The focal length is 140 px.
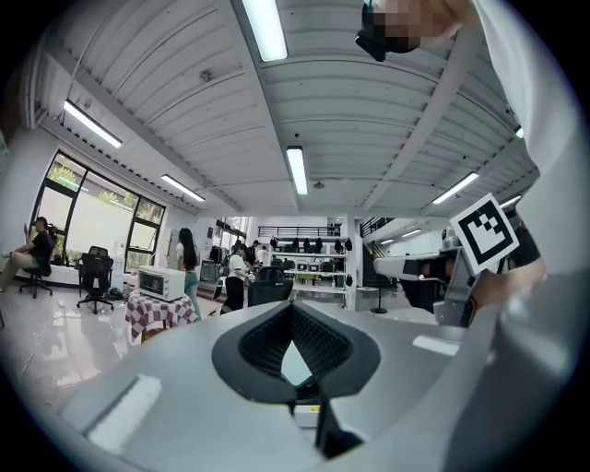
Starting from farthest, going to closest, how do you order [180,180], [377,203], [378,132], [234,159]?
[377,203]
[180,180]
[234,159]
[378,132]

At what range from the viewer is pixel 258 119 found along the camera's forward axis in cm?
148.5

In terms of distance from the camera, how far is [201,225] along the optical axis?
4775 millimetres

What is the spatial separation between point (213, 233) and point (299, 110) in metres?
5.196

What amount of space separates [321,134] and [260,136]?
0.883 m

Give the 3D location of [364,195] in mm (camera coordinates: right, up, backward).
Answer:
(1817, 986, -3291)

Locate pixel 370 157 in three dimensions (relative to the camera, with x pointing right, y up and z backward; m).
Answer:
(1.294, 1.310, -2.018)

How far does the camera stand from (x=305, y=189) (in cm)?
255.5

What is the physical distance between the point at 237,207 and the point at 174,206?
209.2 centimetres

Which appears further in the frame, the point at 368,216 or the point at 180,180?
the point at 368,216

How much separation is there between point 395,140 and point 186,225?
231.62 inches

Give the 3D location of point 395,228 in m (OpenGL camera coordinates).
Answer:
(4.081, 0.239, -4.848)

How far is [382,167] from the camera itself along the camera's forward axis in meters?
2.200

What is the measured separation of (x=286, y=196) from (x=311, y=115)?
7.589ft

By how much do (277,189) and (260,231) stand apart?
2.784 meters

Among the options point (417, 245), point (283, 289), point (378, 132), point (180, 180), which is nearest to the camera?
point (283, 289)

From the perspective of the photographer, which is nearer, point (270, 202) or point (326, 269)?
point (326, 269)

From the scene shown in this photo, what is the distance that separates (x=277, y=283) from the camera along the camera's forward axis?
1231 mm

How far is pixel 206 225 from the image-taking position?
498.9cm

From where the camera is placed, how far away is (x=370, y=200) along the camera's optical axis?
3306 mm

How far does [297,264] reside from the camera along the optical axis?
11.717ft

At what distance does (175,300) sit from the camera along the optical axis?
1.040 m

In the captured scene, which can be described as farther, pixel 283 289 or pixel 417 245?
pixel 417 245
